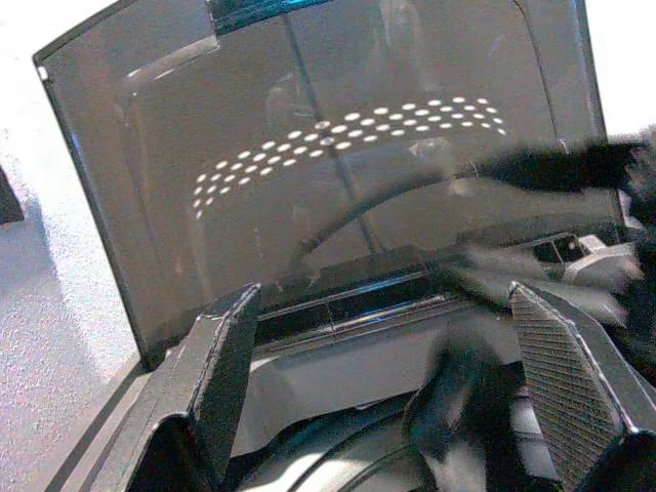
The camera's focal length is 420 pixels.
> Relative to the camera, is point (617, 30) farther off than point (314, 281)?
Yes
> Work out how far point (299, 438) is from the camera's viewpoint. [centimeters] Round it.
39cm
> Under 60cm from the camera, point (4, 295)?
Yes
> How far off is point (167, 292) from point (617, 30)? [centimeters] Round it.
59cm
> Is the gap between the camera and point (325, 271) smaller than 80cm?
Yes
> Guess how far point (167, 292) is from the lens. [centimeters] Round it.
35cm
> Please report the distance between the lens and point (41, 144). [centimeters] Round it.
47cm
